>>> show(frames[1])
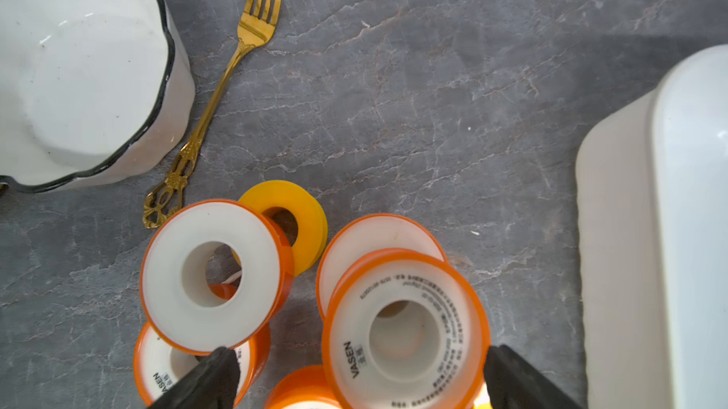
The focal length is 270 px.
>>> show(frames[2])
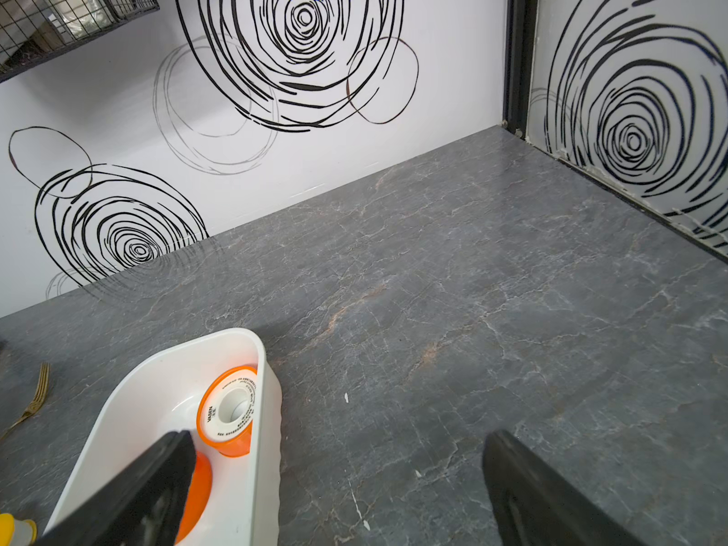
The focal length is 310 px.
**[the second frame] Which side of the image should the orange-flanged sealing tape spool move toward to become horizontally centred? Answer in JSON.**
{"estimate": "right"}

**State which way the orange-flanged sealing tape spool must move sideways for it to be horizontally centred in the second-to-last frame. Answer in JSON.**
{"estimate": "right"}

